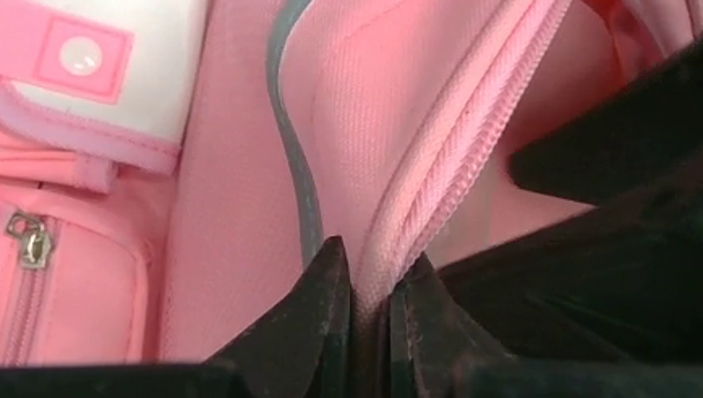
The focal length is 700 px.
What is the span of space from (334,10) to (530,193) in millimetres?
108

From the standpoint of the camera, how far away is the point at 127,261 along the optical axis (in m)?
0.228

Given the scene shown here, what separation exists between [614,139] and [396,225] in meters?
0.128

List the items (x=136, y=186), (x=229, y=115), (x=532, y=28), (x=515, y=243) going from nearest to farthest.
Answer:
(x=532, y=28), (x=515, y=243), (x=229, y=115), (x=136, y=186)

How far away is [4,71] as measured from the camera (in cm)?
21.8

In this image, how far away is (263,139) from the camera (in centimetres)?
19.1

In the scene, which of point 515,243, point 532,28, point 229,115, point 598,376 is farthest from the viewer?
point 229,115

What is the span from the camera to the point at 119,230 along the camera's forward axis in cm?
22.5

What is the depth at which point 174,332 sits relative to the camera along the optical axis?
0.217 m

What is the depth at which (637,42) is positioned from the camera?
8.89 inches

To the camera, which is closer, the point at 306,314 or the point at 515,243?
the point at 306,314

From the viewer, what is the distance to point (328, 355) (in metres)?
0.087

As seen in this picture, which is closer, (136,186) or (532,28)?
(532,28)

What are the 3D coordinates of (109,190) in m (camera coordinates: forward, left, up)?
(0.225, 0.077, 0.003)

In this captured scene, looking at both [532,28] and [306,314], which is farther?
[532,28]

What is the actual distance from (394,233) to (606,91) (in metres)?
0.151

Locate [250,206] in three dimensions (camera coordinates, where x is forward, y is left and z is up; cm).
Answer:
(19.4, 2.8, -0.2)

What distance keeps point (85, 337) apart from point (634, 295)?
6.75 inches

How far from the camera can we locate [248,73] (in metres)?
0.195

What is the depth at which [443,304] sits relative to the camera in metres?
0.102

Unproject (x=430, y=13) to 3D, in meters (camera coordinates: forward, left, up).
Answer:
(0.152, -0.017, 0.041)
